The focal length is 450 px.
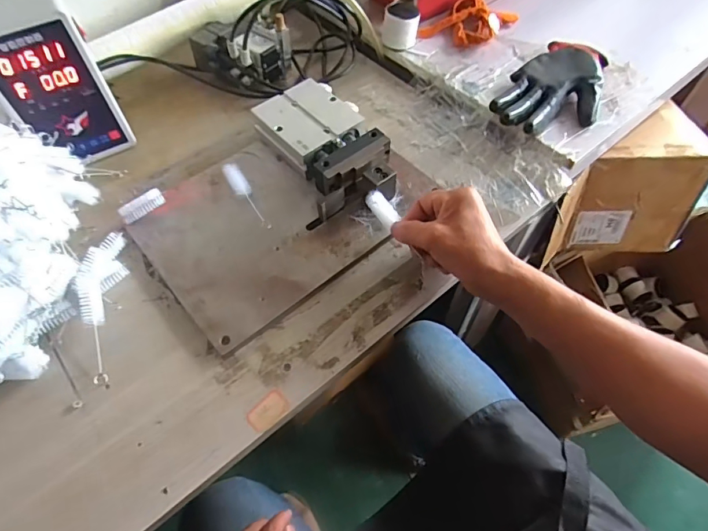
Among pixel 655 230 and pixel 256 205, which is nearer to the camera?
pixel 256 205

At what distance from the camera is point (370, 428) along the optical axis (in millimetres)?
1019

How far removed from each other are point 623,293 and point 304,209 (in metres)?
1.00

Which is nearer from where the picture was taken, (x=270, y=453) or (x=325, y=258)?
(x=325, y=258)

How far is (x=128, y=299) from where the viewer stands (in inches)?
18.51

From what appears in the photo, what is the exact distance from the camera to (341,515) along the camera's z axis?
950 millimetres

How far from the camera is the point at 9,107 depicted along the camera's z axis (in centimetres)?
49.9

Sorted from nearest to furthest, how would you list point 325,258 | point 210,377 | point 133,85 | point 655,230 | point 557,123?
point 210,377
point 325,258
point 557,123
point 133,85
point 655,230

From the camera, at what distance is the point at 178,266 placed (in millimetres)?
487

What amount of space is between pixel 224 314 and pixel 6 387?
8.55 inches

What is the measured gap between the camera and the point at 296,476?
0.99 meters

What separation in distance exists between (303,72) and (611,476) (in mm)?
1051

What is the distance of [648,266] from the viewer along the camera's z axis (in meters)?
1.20

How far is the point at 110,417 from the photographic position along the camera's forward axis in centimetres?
40.9

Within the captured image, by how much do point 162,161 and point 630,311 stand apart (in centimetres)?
108.4

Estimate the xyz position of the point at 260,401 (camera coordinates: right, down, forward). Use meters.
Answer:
(-0.087, 0.126, 0.411)

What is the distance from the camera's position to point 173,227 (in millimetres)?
517

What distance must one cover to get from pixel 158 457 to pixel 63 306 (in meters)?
0.19

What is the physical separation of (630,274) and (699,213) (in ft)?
0.74

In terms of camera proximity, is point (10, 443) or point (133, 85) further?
point (133, 85)

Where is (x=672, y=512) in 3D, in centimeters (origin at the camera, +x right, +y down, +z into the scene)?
(65.6, 50.9, 91.3)

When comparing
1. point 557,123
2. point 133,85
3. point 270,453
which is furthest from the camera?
point 270,453

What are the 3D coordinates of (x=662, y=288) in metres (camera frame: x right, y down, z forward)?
(0.808, 0.062, 1.181)
